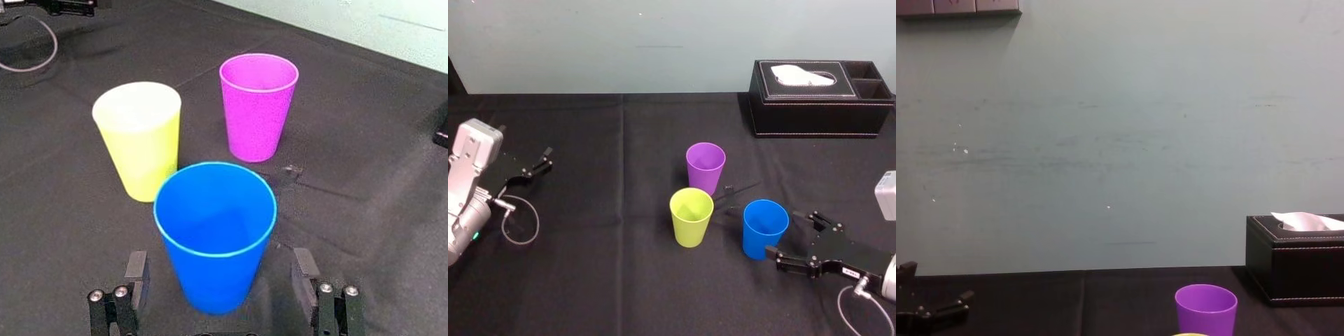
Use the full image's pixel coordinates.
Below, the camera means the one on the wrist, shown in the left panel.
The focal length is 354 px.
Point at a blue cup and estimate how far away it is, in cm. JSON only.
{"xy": [215, 232], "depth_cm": 23.7}
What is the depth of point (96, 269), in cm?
24.8
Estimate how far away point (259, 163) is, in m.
0.323
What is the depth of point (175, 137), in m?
0.257
